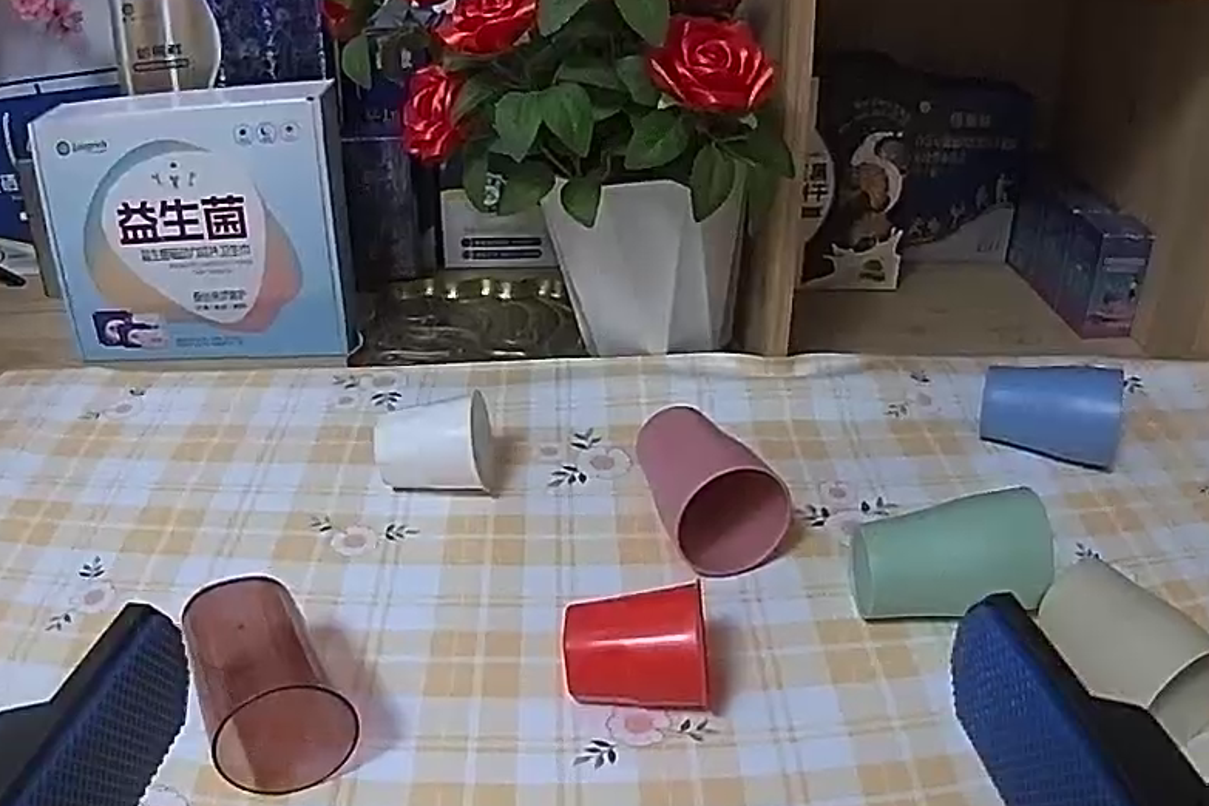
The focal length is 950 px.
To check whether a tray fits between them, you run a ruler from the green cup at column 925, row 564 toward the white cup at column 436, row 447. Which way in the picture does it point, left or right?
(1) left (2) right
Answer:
(1) left
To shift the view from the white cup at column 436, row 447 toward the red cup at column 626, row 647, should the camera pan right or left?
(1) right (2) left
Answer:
(1) right
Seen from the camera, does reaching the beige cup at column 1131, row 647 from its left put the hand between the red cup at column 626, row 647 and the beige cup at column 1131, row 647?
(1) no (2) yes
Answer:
(2) yes
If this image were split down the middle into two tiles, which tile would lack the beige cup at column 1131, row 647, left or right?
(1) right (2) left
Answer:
(2) left
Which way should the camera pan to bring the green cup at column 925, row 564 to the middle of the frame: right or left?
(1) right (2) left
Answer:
(1) right
